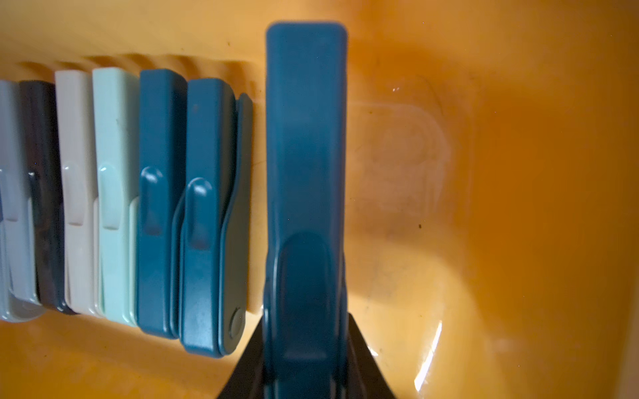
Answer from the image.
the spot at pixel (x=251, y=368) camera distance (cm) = 7
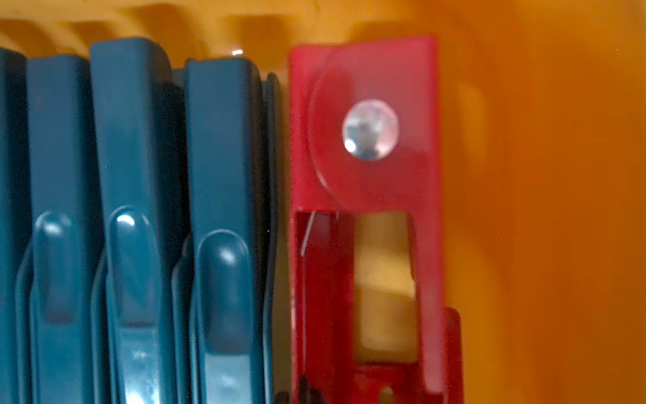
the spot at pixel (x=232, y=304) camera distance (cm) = 11
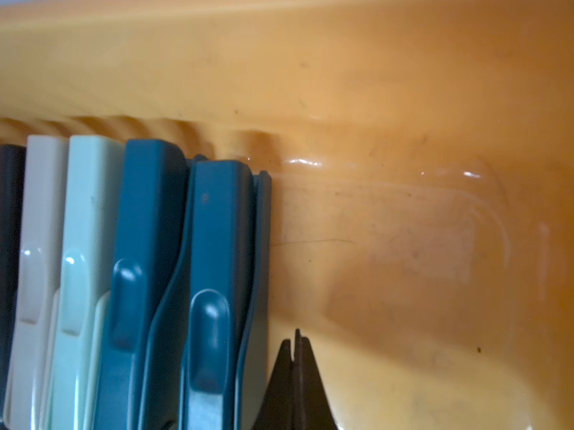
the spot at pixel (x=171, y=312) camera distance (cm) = 11
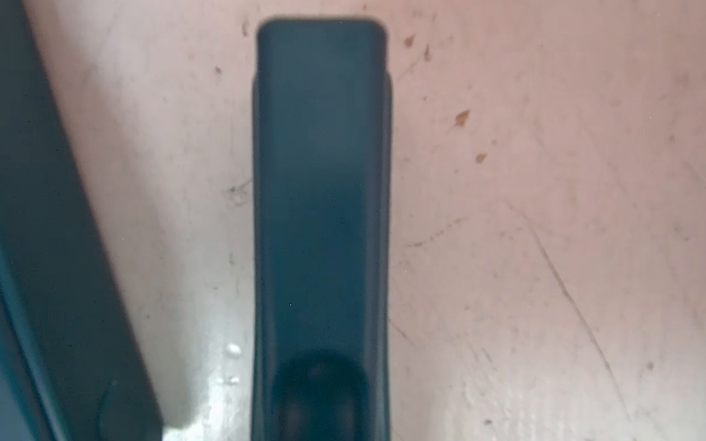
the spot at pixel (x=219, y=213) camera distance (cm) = 10
